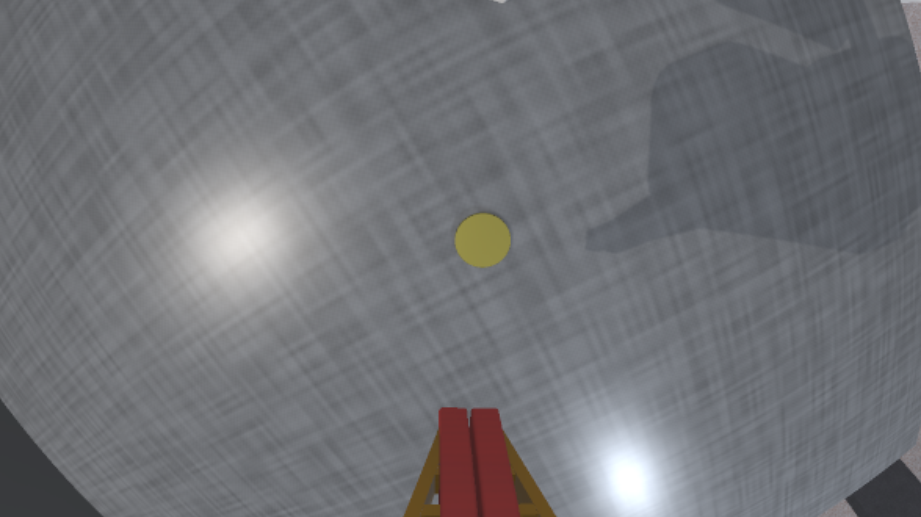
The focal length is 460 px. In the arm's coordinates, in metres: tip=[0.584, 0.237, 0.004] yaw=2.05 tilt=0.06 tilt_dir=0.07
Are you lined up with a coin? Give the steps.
Coin: pixel (483, 240)
Spot straight below the gripper: (459, 289)
Offset right in the image ≈ 0.008 m
Offset up in the image ≈ 0.023 m
Image right, in the arm's axes = (cos(yaw), sin(yaw)) = (cos(2.05), sin(2.05)) = (-0.461, 0.887)
Image up, in the arm's axes = (-sin(yaw), cos(yaw)) = (-0.887, -0.461)
Move = offset right × image right + offset up × image up = 0.008 × (-0.461, 0.887) + 0.023 × (-0.887, -0.461) = (-0.024, -0.004) m
New position = tip + move = (0.584, 0.237) + (-0.024, -0.004) = (0.560, 0.233) m
Distance to move = √((-0.024)² + (-0.004)²) = 0.024 m
Lined up (within 0.02 m)? 0.024 ≥ 0.02, so no
